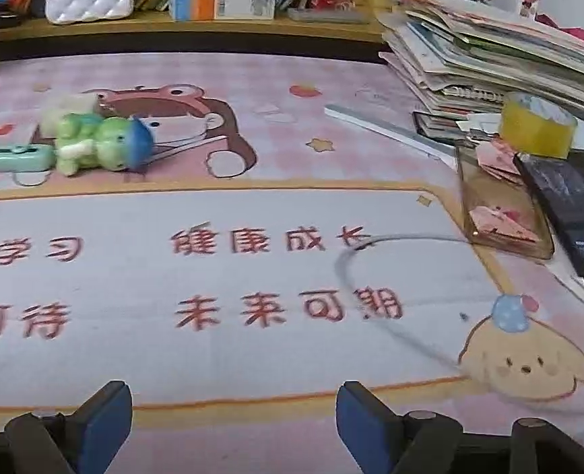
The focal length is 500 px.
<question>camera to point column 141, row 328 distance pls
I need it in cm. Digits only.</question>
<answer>26.4</answer>
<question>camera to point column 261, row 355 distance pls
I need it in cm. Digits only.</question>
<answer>26.1</answer>
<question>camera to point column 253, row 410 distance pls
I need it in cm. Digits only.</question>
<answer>23.4</answer>
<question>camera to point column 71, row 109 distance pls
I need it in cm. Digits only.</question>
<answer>41.2</answer>
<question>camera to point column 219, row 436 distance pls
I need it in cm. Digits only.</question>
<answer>21.9</answer>
